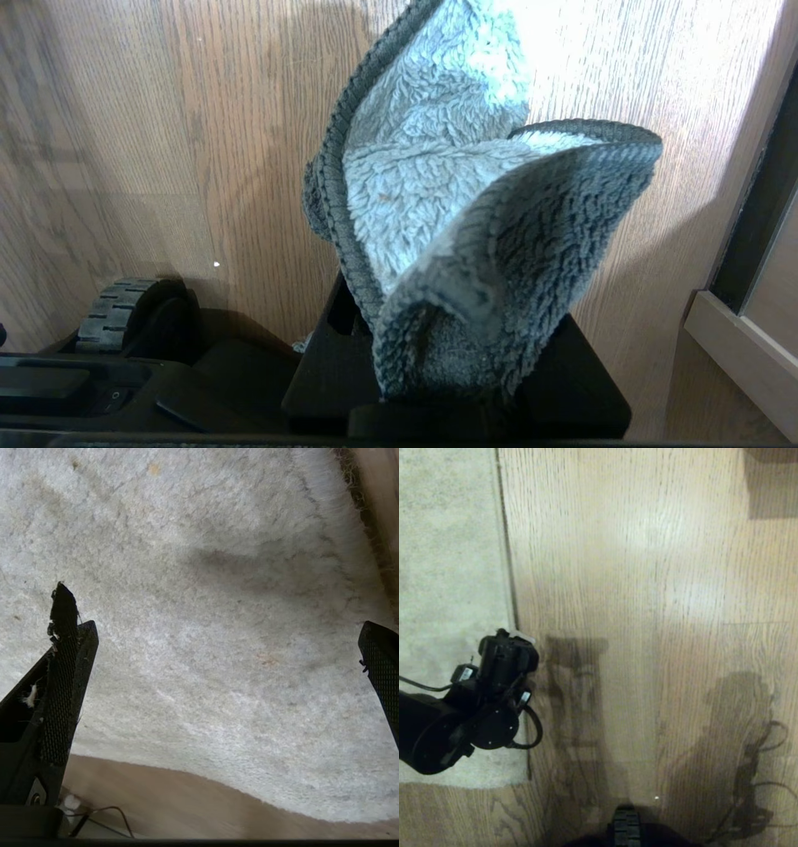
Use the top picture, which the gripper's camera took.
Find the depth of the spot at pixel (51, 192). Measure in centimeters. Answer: 51 centimeters
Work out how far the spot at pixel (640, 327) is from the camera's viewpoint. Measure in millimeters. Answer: 608 millimeters
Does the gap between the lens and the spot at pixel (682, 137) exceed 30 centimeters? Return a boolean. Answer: true
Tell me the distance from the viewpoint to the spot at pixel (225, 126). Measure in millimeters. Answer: 468 millimeters
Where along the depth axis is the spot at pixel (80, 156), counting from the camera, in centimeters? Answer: 49 centimeters
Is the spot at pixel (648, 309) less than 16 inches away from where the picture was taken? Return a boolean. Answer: false
